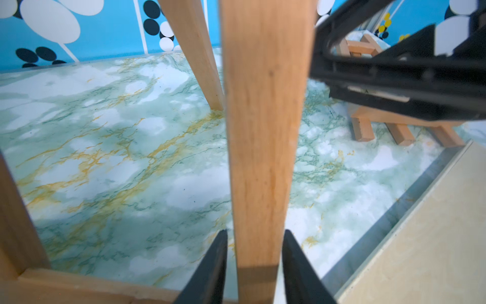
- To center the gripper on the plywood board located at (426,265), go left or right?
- right
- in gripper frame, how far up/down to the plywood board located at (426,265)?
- down: 8.1 centimeters
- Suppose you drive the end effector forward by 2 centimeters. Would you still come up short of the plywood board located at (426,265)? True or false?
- true
